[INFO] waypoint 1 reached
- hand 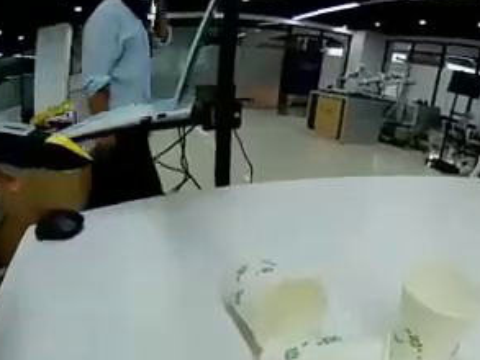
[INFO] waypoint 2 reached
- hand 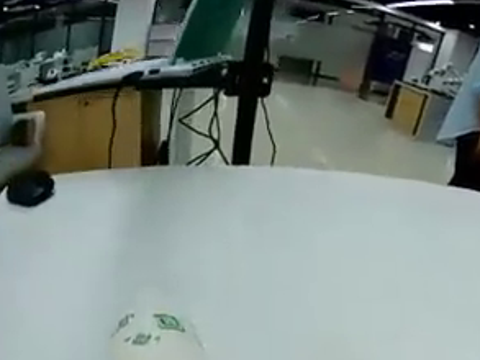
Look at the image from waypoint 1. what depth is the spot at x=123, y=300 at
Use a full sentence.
The distance between the lens and the spot at x=123, y=300 is 0.35 m.
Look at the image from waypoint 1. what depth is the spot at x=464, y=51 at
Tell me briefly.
The spot at x=464, y=51 is at a depth of 5.01 m.
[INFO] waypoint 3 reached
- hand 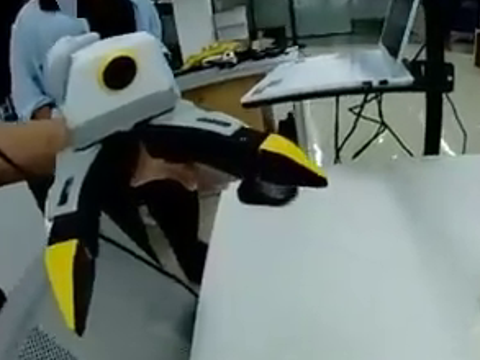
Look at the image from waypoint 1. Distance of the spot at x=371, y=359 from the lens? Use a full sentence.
In camera coordinates, the spot at x=371, y=359 has a depth of 0.18 m.
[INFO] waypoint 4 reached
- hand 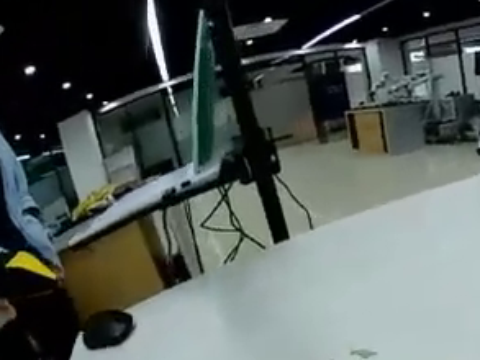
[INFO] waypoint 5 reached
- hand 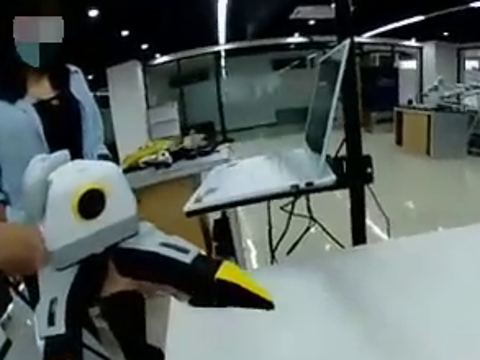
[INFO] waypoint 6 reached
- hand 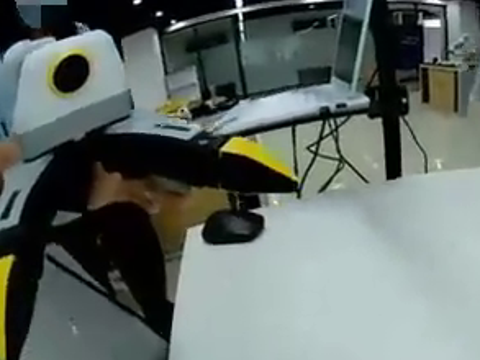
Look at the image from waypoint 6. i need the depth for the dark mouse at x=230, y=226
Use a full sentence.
The camera is separated from the dark mouse at x=230, y=226 by 0.51 m.
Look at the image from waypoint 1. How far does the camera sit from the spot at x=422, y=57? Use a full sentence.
Along the camera's viewing axis, the spot at x=422, y=57 is 5.46 m out.
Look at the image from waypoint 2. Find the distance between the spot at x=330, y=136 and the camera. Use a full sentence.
Measured from the camera, the spot at x=330, y=136 is 3.83 m away.
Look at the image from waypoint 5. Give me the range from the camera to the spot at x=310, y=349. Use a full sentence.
Along the camera's viewing axis, the spot at x=310, y=349 is 0.39 m out.
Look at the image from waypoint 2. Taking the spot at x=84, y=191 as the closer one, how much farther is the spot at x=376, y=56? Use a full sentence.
The front-to-back separation from the spot at x=84, y=191 back to the spot at x=376, y=56 is 5.26 m.
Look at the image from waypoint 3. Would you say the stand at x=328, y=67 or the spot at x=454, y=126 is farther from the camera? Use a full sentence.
Between the stand at x=328, y=67 and the spot at x=454, y=126, the greater distance from the camera belongs to the spot at x=454, y=126.
